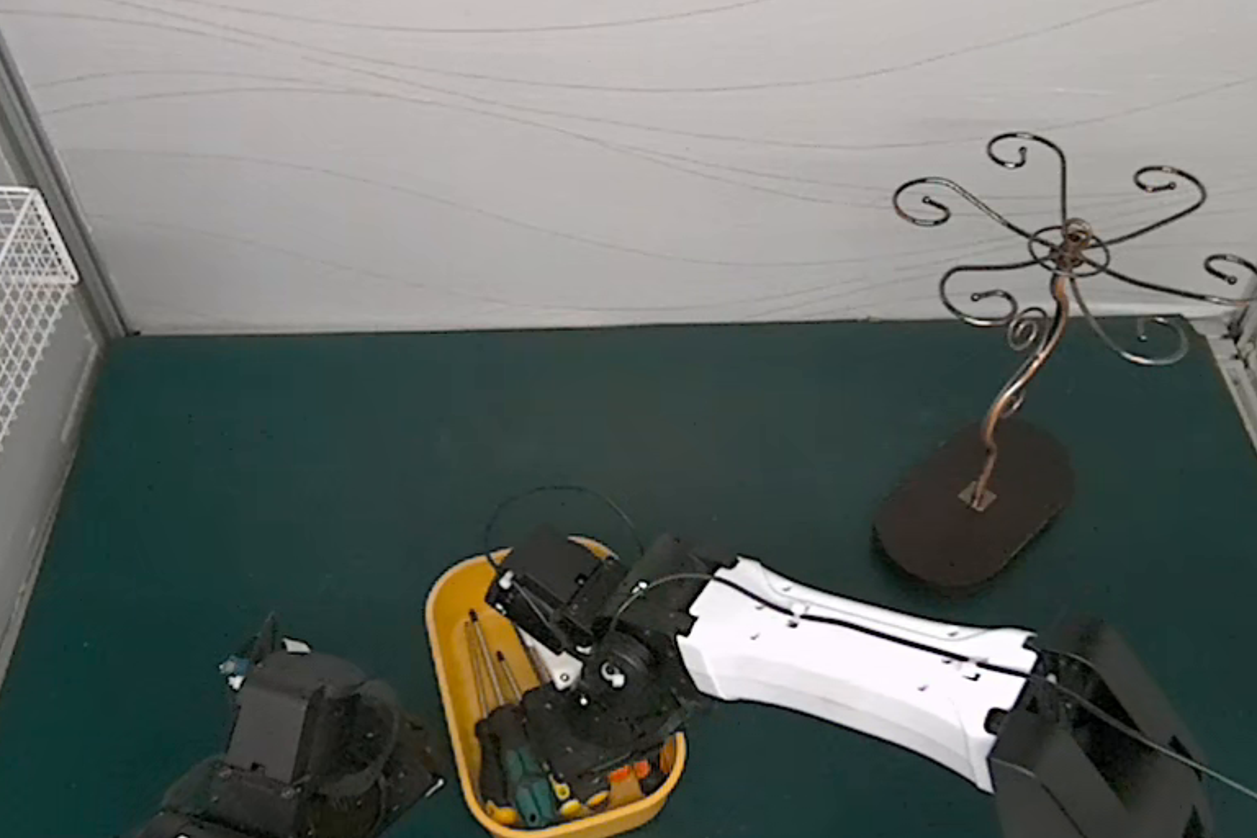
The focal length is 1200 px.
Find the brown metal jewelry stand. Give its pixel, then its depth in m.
(984, 503), 1.072 m
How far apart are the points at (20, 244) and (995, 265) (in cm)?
64.8
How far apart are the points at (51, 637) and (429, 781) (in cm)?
46.5
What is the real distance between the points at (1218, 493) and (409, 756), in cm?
78.6
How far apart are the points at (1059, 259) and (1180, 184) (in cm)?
12.2
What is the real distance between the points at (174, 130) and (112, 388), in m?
0.28
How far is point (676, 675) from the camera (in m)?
0.65
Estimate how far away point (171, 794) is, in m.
0.63
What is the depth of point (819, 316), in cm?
125.3
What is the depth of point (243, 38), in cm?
100.7
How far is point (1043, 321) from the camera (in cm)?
92.2
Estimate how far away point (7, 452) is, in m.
0.74
